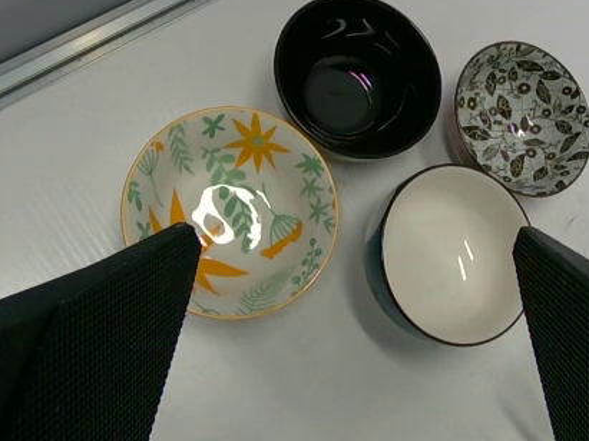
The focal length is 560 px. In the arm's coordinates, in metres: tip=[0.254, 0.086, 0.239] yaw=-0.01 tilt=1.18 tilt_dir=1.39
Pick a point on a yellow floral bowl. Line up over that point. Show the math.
Yellow floral bowl: at (230, 206)
Where the gripper would land: (235, 283)
Error right in the image: about -0.005 m
Error up in the image: about 0.049 m
Image right, in the arm's axes = (cos(yaw), sin(yaw)) = (cos(-0.01), sin(-0.01)) = (1.000, -0.010)
Image up, in the arm's axes = (-sin(yaw), cos(yaw)) = (0.010, 1.000)
Move = error right * image right + error up * image up = -0.005 * (1.000, -0.010) + 0.049 * (0.010, 1.000) = (-0.005, 0.049) m
Target = tip + move = (0.254, 0.086) + (-0.005, 0.049) = (0.249, 0.135) m
Length of the move = sqrt((-0.005)^2 + 0.049^2) = 0.049 m
Lined up to begin with (within 0.02 m)? 0.049 >= 0.02, so no
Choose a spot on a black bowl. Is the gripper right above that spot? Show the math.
Black bowl: at (357, 78)
Where the gripper would land: (235, 283)
Error right in the image: about 0.075 m
Error up in the image: about 0.149 m
Image right, in the arm's axes = (cos(yaw), sin(yaw)) = (cos(-0.01), sin(-0.01)) = (1.000, -0.010)
Image up, in the arm's axes = (-sin(yaw), cos(yaw)) = (0.010, 1.000)
Move = error right * image right + error up * image up = 0.075 * (1.000, -0.010) + 0.149 * (0.010, 1.000) = (0.076, 0.148) m
Target = tip + move = (0.254, 0.086) + (0.076, 0.148) = (0.330, 0.234) m
Length of the move = sqrt(0.076^2 + 0.148^2) = 0.166 m
Lined up (within 0.02 m)? 0.166 >= 0.02, so no
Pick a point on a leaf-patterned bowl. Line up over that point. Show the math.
Leaf-patterned bowl: at (523, 116)
Where the gripper would land: (235, 283)
Error right in the image: about 0.219 m
Error up in the image: about 0.142 m
Image right, in the arm's axes = (cos(yaw), sin(yaw)) = (cos(-0.01), sin(-0.01)) = (1.000, -0.010)
Image up, in the arm's axes = (-sin(yaw), cos(yaw)) = (0.010, 1.000)
Move = error right * image right + error up * image up = 0.219 * (1.000, -0.010) + 0.142 * (0.010, 1.000) = (0.220, 0.140) m
Target = tip + move = (0.254, 0.086) + (0.220, 0.140) = (0.474, 0.226) m
Length of the move = sqrt(0.220^2 + 0.140^2) = 0.261 m
Lined up to begin with (within 0.02 m)? 0.261 >= 0.02, so no
